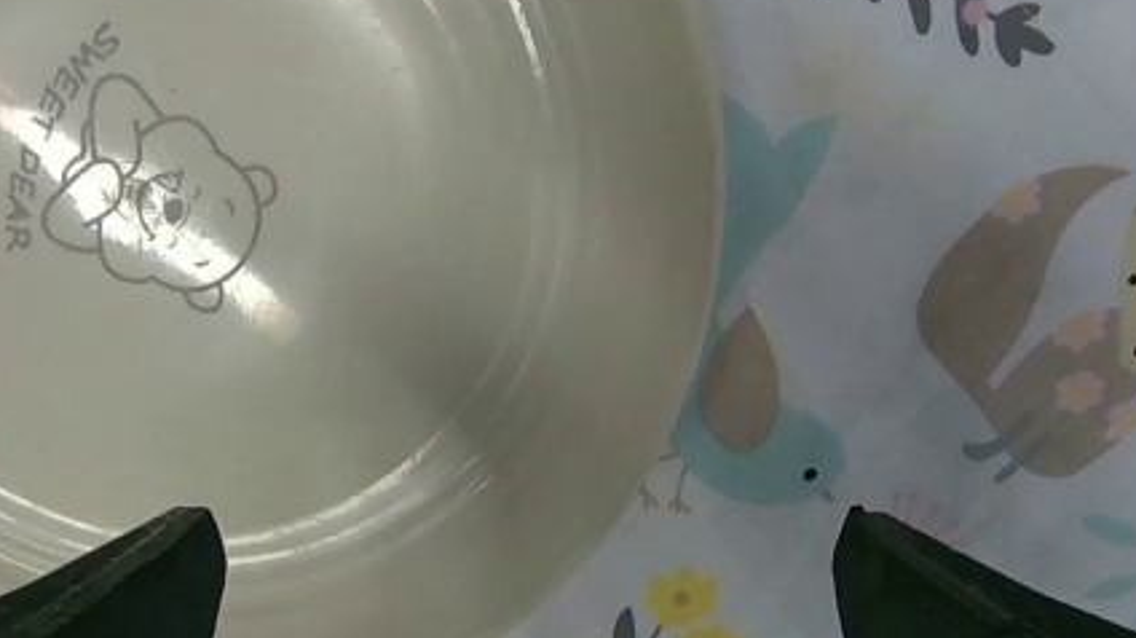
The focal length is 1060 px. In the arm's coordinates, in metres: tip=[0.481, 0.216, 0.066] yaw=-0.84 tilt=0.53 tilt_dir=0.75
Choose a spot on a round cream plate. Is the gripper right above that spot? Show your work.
Round cream plate: at (213, 127)
Where the gripper would land: (528, 404)
Gap right in the picture: about -0.055 m
Gap up in the picture: about 0.052 m
Picture right, in the arm's axes = (cos(yaw), sin(yaw)) = (cos(-0.84), sin(-0.84)) = (0.667, -0.745)
Picture up, in the arm's axes = (-sin(yaw), cos(yaw)) = (0.745, 0.667)
Move = gap right * picture right + gap up * picture up = -0.055 * (0.667, -0.745) + 0.052 * (0.745, 0.667) = (0.002, 0.076) m
Target = tip + move = (0.481, 0.216) + (0.002, 0.076) = (0.483, 0.292) m
Distance to move = sqrt(0.002^2 + 0.076^2) = 0.076 m
Lined up (within 0.02 m)? 0.076 >= 0.02, so no
